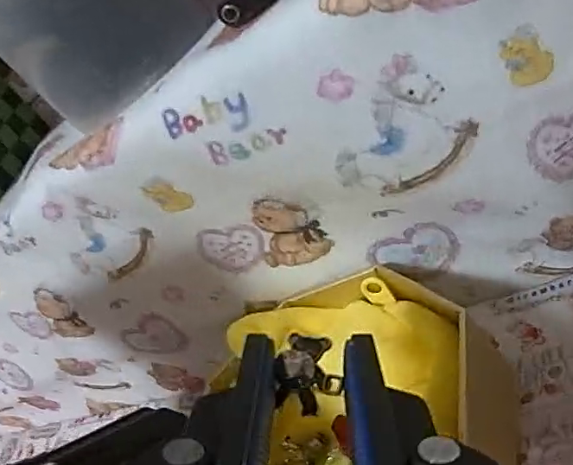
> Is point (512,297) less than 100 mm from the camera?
No.
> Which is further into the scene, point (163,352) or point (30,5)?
Point (163,352).
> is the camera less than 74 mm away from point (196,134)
No.
